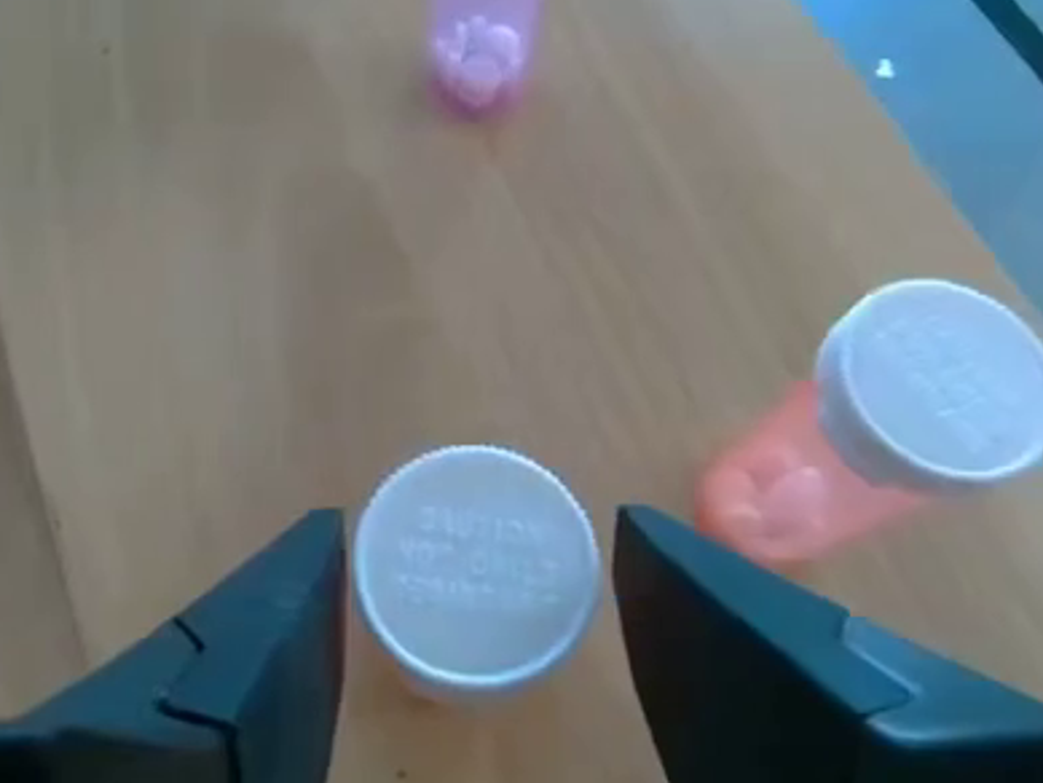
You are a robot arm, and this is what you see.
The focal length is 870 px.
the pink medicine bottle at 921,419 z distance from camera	99 millimeters.
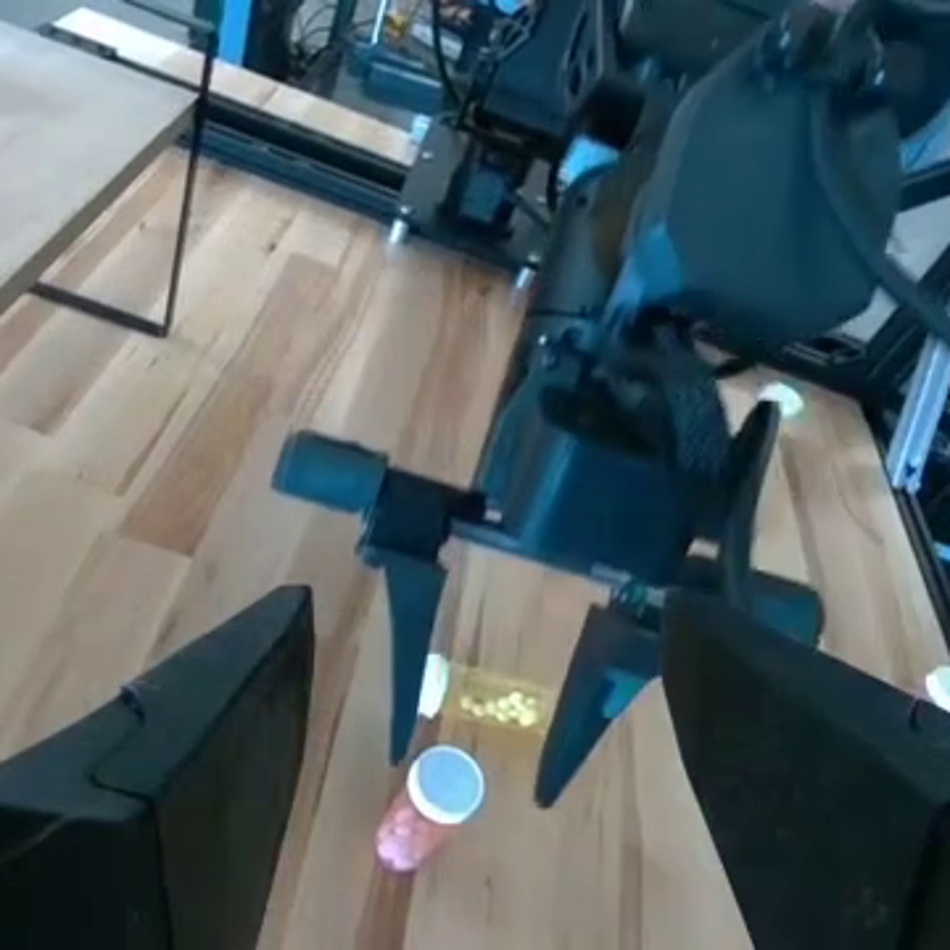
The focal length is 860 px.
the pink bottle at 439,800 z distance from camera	296 millimeters.
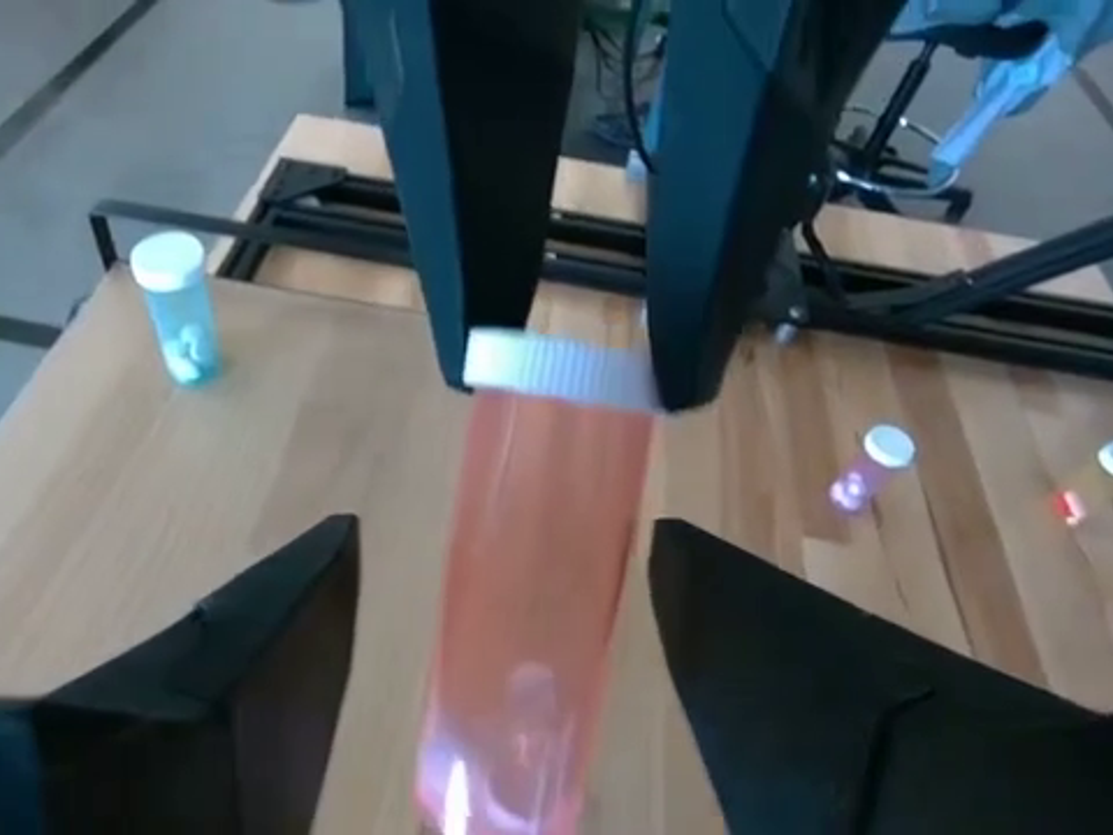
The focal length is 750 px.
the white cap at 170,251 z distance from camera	284 millimeters.
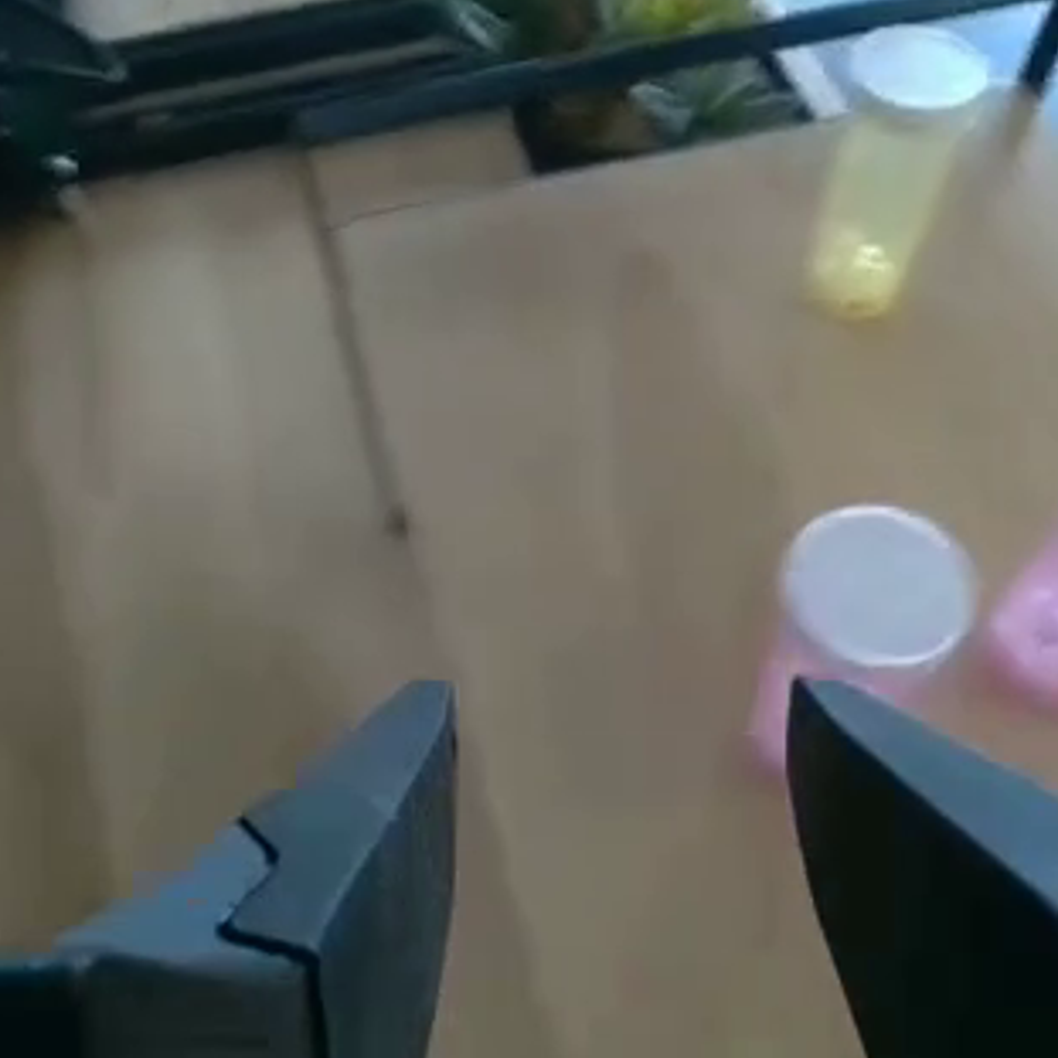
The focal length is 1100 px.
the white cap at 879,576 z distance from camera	160 millimeters.
